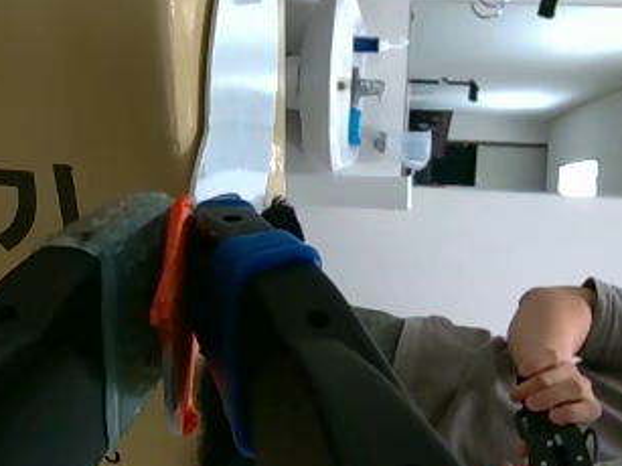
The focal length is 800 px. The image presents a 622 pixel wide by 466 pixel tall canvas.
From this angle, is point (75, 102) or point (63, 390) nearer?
point (63, 390)

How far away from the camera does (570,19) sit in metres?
2.416

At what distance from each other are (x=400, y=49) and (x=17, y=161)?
2385mm

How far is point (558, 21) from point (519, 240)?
0.674m

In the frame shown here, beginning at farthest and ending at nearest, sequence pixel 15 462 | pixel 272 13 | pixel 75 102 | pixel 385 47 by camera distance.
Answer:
pixel 385 47 > pixel 272 13 > pixel 75 102 > pixel 15 462

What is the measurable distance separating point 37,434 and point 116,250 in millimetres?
22

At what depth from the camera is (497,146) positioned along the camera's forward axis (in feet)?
8.528

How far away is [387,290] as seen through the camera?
250.4cm

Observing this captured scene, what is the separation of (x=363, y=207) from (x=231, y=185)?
2.161 meters

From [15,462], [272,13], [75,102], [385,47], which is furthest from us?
[385,47]

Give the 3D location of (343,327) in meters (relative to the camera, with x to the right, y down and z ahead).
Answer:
(0.003, 0.009, 0.081)

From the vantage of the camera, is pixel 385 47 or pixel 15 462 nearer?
pixel 15 462

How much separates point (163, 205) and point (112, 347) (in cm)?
2.1

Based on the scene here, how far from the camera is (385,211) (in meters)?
2.497

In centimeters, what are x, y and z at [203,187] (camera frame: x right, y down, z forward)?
(-1.7, -0.7, 12.4)

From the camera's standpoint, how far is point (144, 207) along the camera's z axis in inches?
3.97

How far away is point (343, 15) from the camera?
86.35 inches

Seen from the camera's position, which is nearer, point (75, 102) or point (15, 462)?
point (15, 462)

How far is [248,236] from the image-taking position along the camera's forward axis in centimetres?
9.1

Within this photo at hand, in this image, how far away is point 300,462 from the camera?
7.6cm

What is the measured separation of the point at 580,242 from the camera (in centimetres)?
242.5

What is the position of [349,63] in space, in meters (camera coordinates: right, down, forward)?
(0.110, -0.498, 2.327)

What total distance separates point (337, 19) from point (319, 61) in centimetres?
12.4
